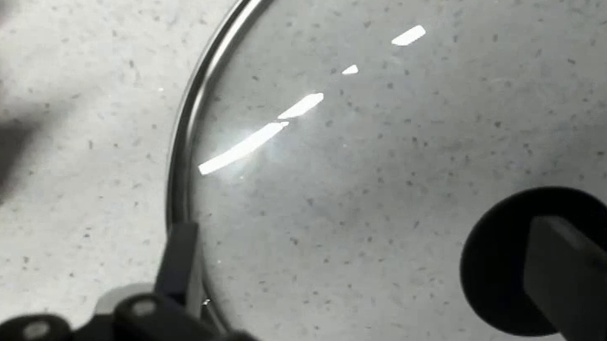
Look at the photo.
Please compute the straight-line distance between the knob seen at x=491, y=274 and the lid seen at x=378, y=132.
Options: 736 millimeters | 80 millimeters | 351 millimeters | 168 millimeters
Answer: 80 millimeters
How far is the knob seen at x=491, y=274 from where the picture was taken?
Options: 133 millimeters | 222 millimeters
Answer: 222 millimeters
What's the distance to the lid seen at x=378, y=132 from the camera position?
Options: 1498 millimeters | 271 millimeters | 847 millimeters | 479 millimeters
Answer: 271 millimeters
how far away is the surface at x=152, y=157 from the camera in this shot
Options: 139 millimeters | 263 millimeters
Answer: 263 millimeters
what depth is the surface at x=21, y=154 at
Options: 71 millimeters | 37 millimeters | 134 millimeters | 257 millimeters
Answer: 257 millimeters
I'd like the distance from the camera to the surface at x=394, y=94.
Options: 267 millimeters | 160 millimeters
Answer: 267 millimeters
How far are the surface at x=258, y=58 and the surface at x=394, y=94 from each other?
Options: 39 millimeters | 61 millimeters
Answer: 61 millimeters
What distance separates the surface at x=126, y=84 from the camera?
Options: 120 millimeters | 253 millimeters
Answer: 253 millimeters
